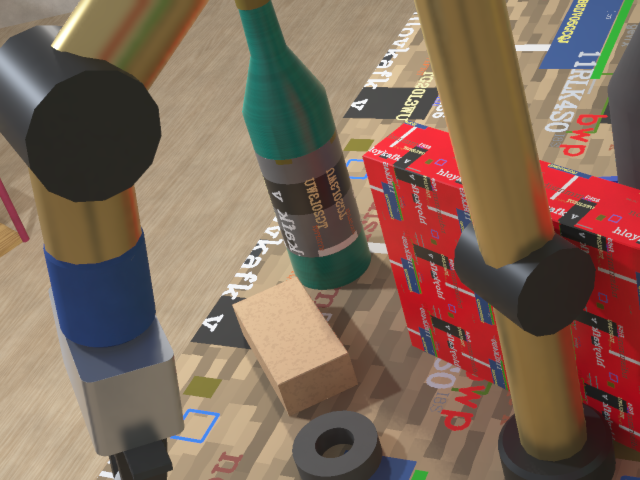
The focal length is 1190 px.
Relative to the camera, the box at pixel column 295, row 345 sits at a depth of 101.5 centimetres.
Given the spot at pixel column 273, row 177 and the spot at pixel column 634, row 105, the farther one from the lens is the spot at pixel column 273, row 177.
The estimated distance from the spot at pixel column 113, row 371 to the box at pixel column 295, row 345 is 43.3 centimetres.
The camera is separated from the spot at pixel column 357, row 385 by 101.3 centimetres.
